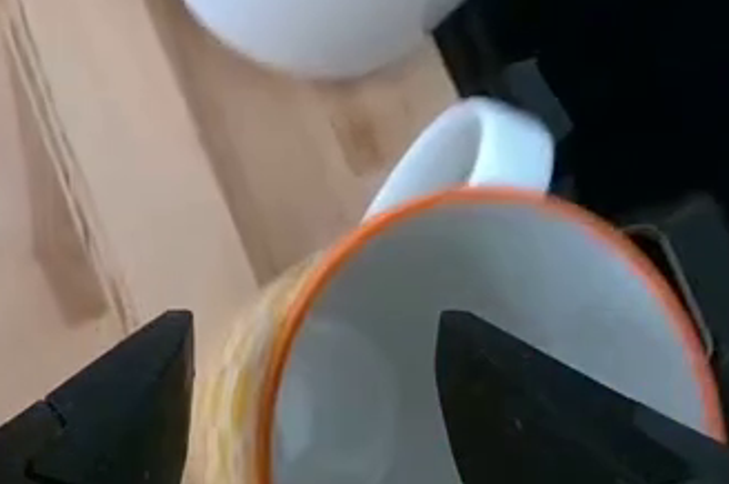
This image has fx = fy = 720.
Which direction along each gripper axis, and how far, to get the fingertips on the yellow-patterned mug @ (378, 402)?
26 millimeters right; 73 millimeters down; 93 millimeters forward
